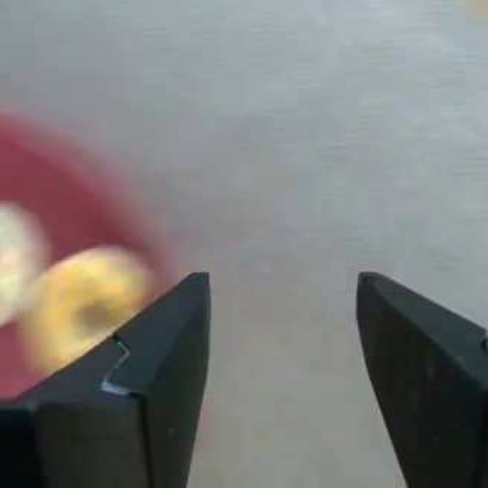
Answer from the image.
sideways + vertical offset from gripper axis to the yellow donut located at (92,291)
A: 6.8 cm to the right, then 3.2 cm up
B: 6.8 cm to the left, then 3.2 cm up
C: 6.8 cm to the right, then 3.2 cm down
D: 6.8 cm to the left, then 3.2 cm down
D
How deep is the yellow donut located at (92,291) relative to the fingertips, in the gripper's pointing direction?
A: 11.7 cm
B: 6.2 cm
B
